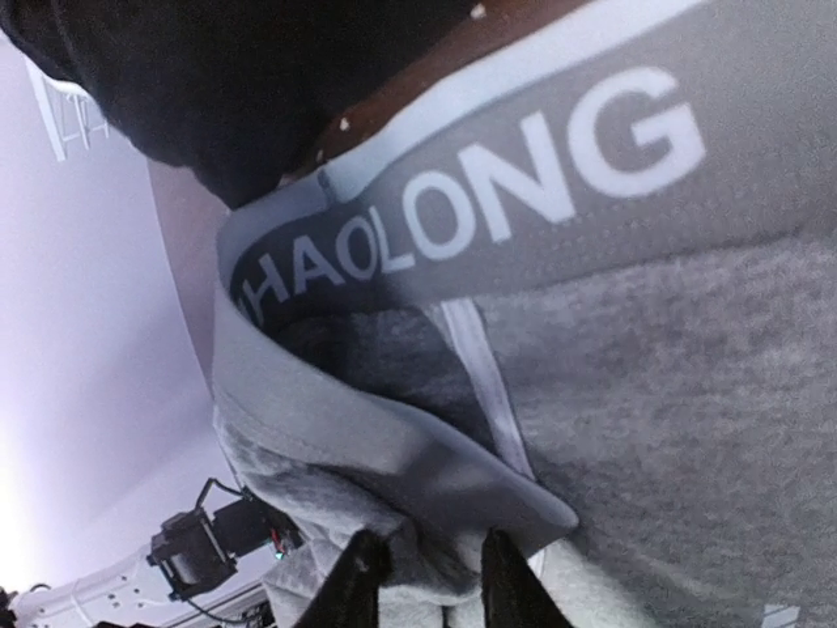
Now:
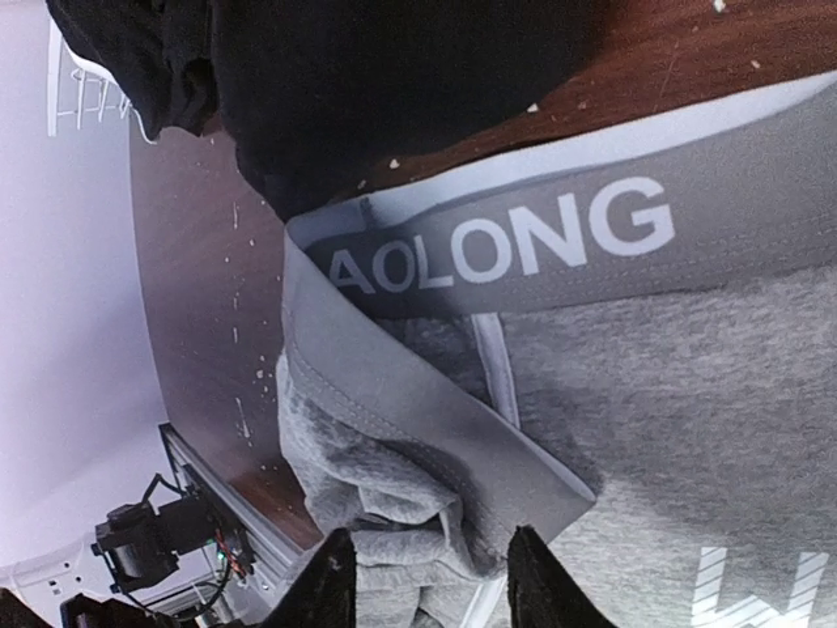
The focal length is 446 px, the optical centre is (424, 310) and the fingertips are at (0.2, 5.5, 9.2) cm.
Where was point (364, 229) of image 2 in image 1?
[325, 207]
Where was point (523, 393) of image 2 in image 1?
[520, 402]
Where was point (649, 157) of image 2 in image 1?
[646, 36]
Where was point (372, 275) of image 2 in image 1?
[337, 262]
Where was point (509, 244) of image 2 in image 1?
[468, 201]
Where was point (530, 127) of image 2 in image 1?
[480, 35]
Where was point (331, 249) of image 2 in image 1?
[290, 237]
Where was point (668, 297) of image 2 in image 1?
[708, 257]
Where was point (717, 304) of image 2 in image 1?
[788, 262]
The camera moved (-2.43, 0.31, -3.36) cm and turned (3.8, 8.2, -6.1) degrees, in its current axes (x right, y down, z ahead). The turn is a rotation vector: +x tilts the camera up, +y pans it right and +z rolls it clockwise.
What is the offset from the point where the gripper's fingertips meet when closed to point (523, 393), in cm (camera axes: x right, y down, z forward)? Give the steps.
In image 1: (520, 402)
Lens distortion: small
Without the rotation = (520, 402) rotated by (-3.8, -8.2, 6.1) degrees = (444, 438)
Parallax in x = 444 - 523 = -79 px
Pixels from centre = 444 - 424 = 20 px
Depth = (focal length * move right - pixels from centre * move ahead) / parallax = (446 * (-2.43) - 20 * (-3.36)) / (-79) = (-1083.78 - (-67.2)) / (-79) = -1016.58 / (-79) = 12.9 cm
Right of the camera = (x - centre x) * depth / focal length = (523 - 424) * 12.9 / 446 = 2.9 cm
Down from the camera = (y - centre y) * depth / focal length = (393 - 310) * 12.9 / 446 = 2.4 cm
From the fingertips = (right, down, depth) - fingertips = (2.9, 2.4, 12.9) - (0.2, 5.5, 9.2) = (2.7, -3.1, 3.7) cm
If I closed now, would that point be between the fingertips? no
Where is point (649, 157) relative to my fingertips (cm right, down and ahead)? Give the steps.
In image 1: (646, 36)
Lens distortion: noticeable, but triangulation still works here
Without the rotation = (646, 36) rotated by (-3.8, -8.2, 6.1) degrees = (588, 109)
Parallax in x = 588 - 649 = -61 px
Pixels from centre = 588 - 424 = 164 px
Depth = (focal length * move right - pixels from centre * move ahead) / parallax = (446 * (-2.43) - 164 * (-3.36)) / (-61) = (-1083.78 - (-551.04)) / (-61) = -532.74 / (-61) = 8.7 cm
Right of the camera ~ 5.0 cm
Down from the camera ~ -3.4 cm
From the fingertips = (right, down, depth) - fingertips = (5.0, -3.4, 8.7) - (0.2, 5.5, 9.2) = (4.8, -8.9, -0.5) cm
If I closed now, would that point be between the fingertips? no
